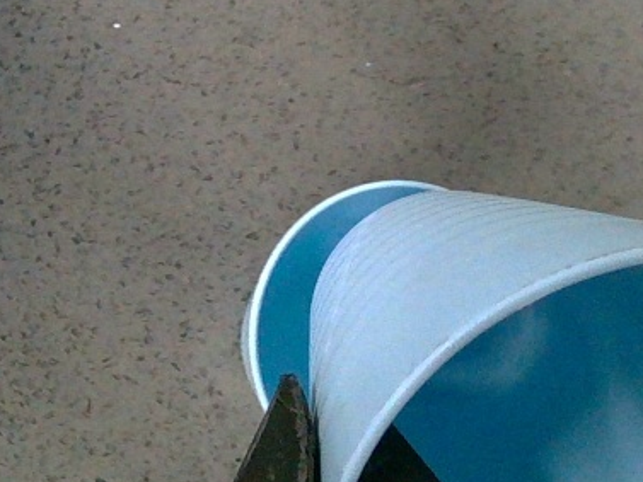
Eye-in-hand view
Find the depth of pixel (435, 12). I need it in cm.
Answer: About 27.9 cm.
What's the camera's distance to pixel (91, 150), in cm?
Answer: Roughly 23.0 cm from the viewpoint.
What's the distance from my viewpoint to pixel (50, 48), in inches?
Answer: Pixel (50, 48) sits about 9.1 in away.
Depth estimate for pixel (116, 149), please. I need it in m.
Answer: Its depth is about 0.233 m.
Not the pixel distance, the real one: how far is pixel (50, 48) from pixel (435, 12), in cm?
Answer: It comes to 15.1 cm.
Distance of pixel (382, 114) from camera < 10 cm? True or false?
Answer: false
